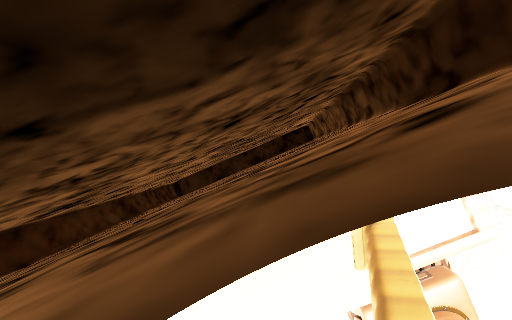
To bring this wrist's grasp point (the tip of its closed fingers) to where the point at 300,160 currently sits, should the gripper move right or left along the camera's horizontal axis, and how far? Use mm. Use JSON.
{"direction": "right", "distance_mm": 18}

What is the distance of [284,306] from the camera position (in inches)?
32.01

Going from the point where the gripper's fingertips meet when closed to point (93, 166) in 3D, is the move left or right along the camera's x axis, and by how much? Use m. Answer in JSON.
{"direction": "left", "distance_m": 0.118}

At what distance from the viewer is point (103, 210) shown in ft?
1.851

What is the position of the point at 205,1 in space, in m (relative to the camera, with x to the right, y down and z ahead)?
(-0.013, -0.041, 0.079)

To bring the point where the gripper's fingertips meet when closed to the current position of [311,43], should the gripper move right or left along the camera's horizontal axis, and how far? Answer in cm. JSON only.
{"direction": "right", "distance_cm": 2.8}

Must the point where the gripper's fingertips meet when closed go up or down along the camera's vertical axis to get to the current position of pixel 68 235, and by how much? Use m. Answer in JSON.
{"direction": "down", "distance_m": 0.059}

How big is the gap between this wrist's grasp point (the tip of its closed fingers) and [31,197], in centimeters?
17.7

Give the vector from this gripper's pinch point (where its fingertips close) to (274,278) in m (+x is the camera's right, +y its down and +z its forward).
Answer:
(0.050, 0.262, 0.586)

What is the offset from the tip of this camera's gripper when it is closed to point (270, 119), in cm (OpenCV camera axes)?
(1.9, -10.8, 16.8)

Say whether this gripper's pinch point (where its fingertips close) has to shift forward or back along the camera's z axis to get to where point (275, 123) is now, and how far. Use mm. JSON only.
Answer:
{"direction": "forward", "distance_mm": 248}

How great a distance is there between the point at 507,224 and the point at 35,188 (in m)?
2.169

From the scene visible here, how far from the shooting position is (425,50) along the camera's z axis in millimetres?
215

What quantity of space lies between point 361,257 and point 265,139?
59.5 cm

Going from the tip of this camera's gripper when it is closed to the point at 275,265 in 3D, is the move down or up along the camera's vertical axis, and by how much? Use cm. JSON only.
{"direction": "down", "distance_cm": 22.7}

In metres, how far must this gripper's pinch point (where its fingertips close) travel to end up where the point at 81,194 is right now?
0.225

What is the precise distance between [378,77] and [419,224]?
0.815 metres

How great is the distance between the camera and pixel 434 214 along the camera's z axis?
95.8cm

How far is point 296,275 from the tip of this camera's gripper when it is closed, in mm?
644

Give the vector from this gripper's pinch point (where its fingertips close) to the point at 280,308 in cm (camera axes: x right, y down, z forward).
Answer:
(6.6, 34.3, 58.7)
